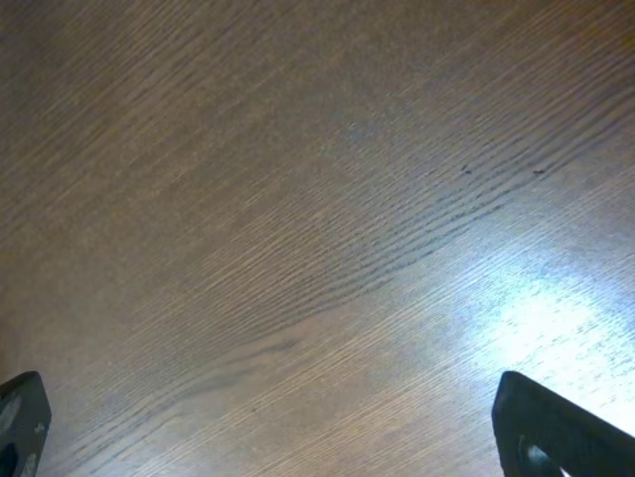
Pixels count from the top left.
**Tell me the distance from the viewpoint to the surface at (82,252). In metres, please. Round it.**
0.27

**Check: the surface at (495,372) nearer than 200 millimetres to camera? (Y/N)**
N

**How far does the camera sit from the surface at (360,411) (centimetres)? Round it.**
31

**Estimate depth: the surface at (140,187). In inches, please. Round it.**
10

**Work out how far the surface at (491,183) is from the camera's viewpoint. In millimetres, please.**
277

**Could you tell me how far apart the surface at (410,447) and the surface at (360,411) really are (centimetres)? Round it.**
5

